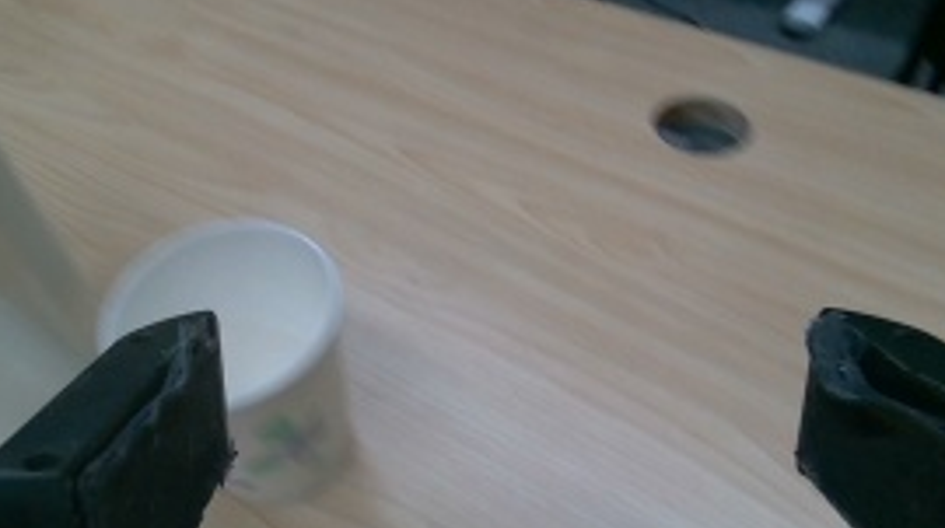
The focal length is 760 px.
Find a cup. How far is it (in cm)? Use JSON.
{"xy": [250, 270], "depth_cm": 25.1}
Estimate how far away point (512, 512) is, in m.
0.264
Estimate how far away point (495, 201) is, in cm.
36.7
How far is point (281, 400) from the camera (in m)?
0.218
